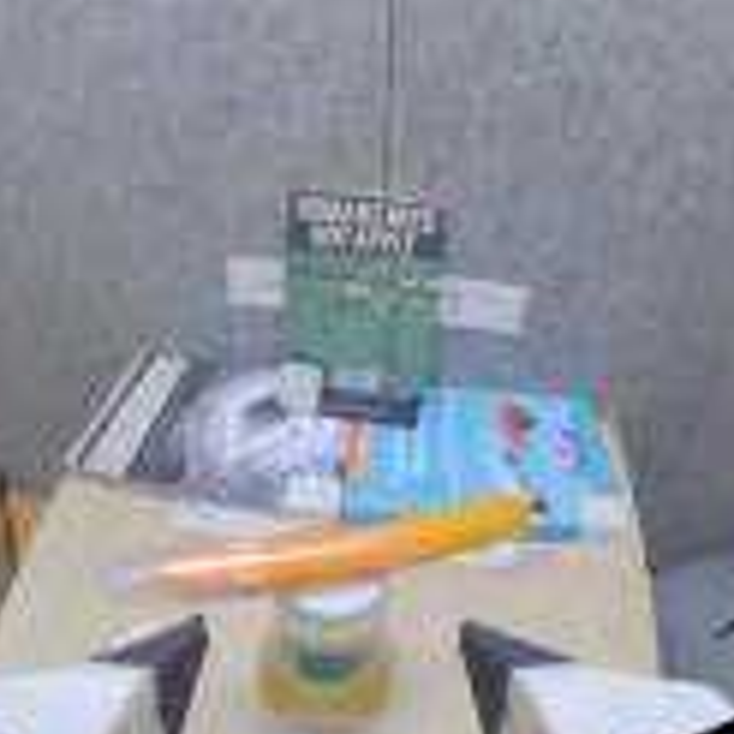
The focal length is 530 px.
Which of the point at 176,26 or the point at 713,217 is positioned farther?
the point at 713,217

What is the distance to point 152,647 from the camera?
9.7 centimetres

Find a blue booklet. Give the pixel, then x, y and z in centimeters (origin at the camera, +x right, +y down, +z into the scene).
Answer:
(504, 456), at (13.0, 8.4, 47.6)

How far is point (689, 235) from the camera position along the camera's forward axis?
0.445m

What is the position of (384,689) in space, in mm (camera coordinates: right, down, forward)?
(11, 141, 198)

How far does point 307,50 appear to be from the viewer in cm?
38.8

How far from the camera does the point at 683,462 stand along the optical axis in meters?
0.605

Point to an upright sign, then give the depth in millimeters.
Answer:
(367, 301), 473 millimeters

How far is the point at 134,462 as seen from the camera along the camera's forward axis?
438mm

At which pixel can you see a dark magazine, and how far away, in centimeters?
[205,426], 48.4 centimeters

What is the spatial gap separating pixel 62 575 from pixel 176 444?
164 mm

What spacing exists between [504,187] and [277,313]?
10.18 inches

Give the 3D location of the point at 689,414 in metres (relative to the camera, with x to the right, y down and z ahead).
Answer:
(0.407, 0.057, 0.563)

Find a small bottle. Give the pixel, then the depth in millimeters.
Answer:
(331, 677), 175 millimeters

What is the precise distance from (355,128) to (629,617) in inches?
18.87

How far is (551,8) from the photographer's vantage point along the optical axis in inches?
13.66

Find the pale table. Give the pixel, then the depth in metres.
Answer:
(587, 587), 0.383 metres

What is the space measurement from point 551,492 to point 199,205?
426 millimetres

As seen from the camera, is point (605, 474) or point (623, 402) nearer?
point (605, 474)

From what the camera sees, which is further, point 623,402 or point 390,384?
point 623,402

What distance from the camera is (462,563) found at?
1.317ft

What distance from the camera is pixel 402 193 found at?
457 mm
